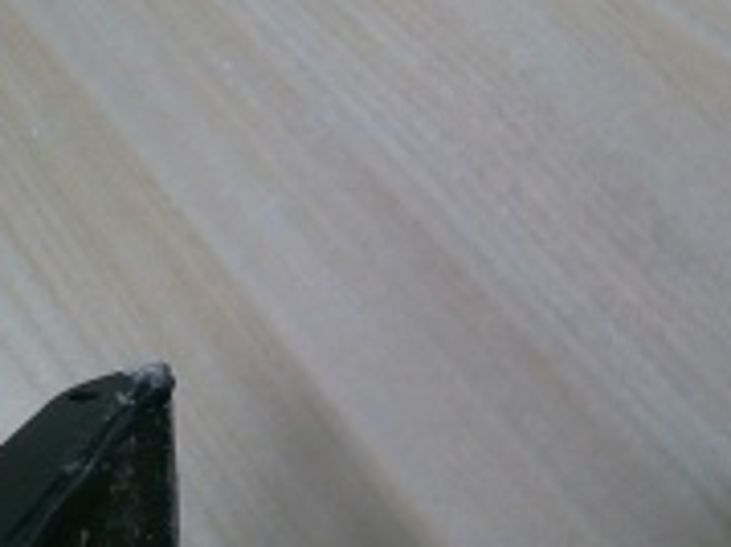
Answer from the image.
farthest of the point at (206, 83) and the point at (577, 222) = point at (206, 83)
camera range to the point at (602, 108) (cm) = 14.3
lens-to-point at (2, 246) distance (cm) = 14.8
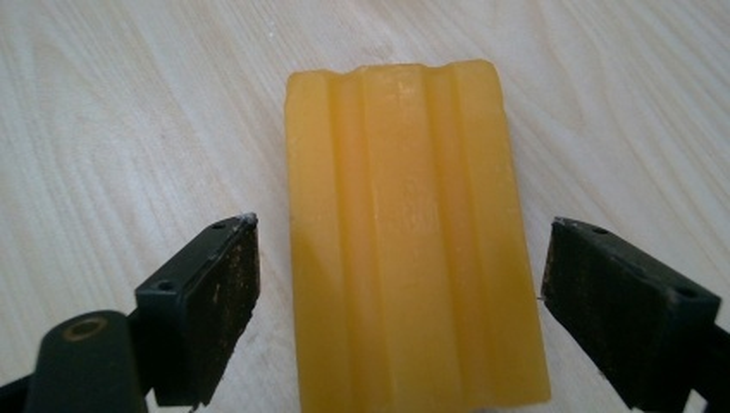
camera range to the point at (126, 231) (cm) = 13.9
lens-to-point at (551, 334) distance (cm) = 13.7
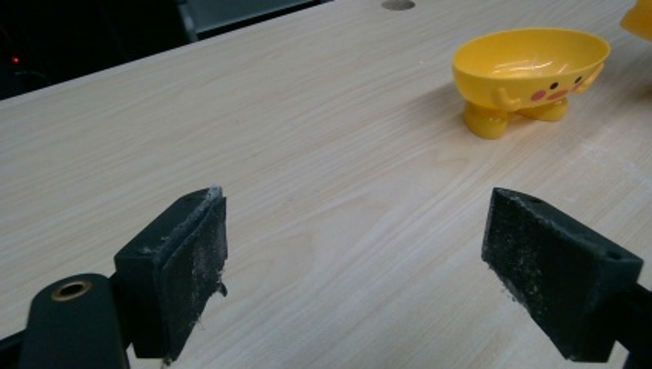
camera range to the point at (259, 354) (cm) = 17.1
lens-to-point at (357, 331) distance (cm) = 17.6
